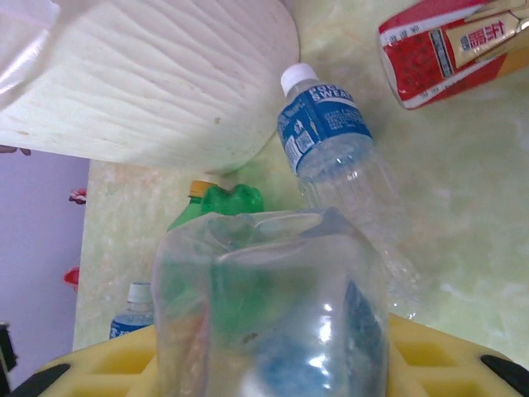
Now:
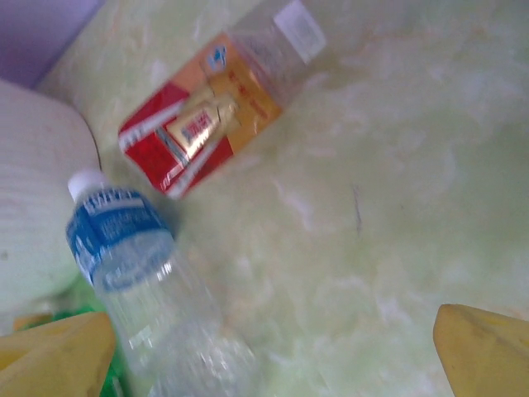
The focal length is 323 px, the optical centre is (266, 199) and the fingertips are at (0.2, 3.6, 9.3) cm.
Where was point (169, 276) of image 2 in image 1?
[379, 179]
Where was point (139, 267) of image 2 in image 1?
[354, 162]
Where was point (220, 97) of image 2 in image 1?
out of view
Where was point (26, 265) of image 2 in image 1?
[224, 136]
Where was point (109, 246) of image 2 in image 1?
[331, 136]
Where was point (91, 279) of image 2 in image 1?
[300, 159]
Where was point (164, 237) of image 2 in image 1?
[374, 145]
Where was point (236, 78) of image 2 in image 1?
out of view
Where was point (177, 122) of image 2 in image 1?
[461, 28]
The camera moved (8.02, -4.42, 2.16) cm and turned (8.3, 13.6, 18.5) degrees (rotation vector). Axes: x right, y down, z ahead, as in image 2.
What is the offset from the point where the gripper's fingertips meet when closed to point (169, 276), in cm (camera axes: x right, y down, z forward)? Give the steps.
Match in image 1: (379, 179)
Lens distortion: small
With the camera's turn undone = (379, 179) rotated by (-8.3, -13.6, -18.5) degrees = (295, 204)
Disparity in x = 295 - 169 = 126 px
Pixels from centre = 295 - 266 = 29 px
Depth = (focal length * move right - pixels from centre * move ahead) / disparity = (323 * 8.02 - 29 * 2.16) / 126 = (2590.46 - 62.64) / 126 = 2527.82 / 126 = 20.1 cm
Right of the camera = (x - centre x) * depth / focal length = (169 - 266) * 20.1 / 323 = -6.0 cm
Down from the camera = (y - centre y) * depth / focal length = (276 - 199) * 20.1 / 323 = 4.8 cm
From the fingertips = (right, down, depth) - fingertips = (-6.0, 4.8, 20.1) - (0.2, 3.6, 9.3) = (-6.2, 1.2, 10.8) cm
If I closed now, would that point be between the fingertips? no
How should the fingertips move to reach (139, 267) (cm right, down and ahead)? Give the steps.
Match in image 1: (354, 162)
Lens distortion: small
With the camera's turn undone = (354, 162) rotated by (-8.3, -13.6, -18.5) degrees = (268, 196)
Disparity in x = 268 - 139 = 129 px
Pixels from centre = 268 - 266 = 2 px
Depth = (focal length * move right - pixels from centre * move ahead) / disparity = (323 * 8.02 - 2 * 2.16) / 129 = (2590.46 - 4.32) / 129 = 2586.14 / 129 = 20.0 cm
Right of the camera = (x - centre x) * depth / focal length = (139 - 266) * 20.0 / 323 = -7.9 cm
Down from the camera = (y - centre y) * depth / focal length = (267 - 199) * 20.0 / 323 = 4.2 cm
From the fingertips = (right, down, depth) - fingertips = (-7.9, 4.2, 20.0) - (0.2, 3.6, 9.3) = (-8.1, 0.6, 10.7) cm
If I closed now, would that point be between the fingertips? no
